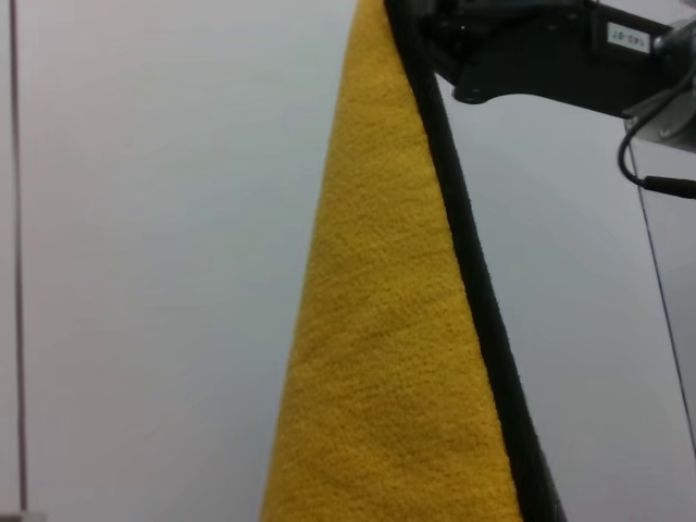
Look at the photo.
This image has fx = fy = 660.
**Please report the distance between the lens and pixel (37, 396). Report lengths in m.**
0.419 m

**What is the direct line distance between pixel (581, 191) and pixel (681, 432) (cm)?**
29.7 cm

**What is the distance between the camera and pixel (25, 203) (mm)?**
446 mm

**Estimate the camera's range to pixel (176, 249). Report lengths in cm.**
49.4 cm

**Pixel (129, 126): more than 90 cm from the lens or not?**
no

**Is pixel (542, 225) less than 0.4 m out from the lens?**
no

